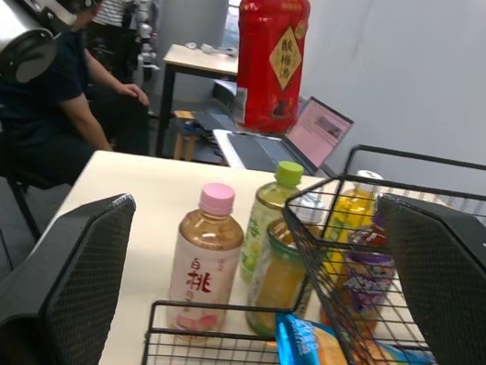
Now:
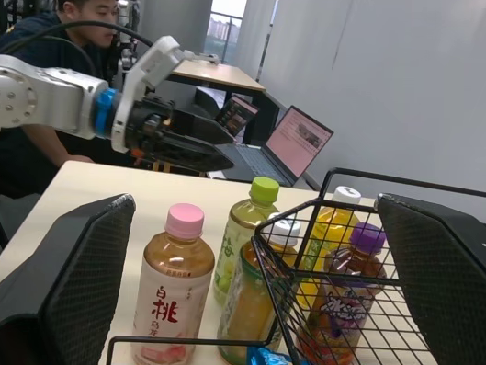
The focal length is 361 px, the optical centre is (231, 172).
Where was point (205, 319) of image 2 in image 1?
[234, 293]
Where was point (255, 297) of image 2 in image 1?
[282, 271]
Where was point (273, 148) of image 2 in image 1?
[293, 140]
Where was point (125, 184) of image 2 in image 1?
[151, 172]
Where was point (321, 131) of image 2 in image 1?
[341, 121]
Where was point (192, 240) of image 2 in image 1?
[223, 217]
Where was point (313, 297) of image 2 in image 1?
[336, 272]
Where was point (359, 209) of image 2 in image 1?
[381, 183]
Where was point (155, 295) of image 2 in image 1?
[190, 267]
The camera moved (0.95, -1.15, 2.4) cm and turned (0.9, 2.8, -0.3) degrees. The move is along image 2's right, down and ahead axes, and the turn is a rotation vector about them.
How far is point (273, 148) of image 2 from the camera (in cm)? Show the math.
In image 1: (293, 140)
Lens distortion: small
With the camera's turn undone = (293, 140) rotated by (-0.9, -2.8, 0.3) degrees = (275, 146)
Parallax in x = 275 - 273 = 2 px, too small to triangulate
Depth by eye ≈ 133.2 cm
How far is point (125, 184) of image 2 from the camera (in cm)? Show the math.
In image 1: (151, 172)
Lens distortion: small
With the camera's turn undone = (151, 172) rotated by (-0.9, -2.8, 0.3) degrees = (132, 177)
Parallax in x = 132 - 125 = 7 px, too small to triangulate
Depth by eye ≈ 65.2 cm
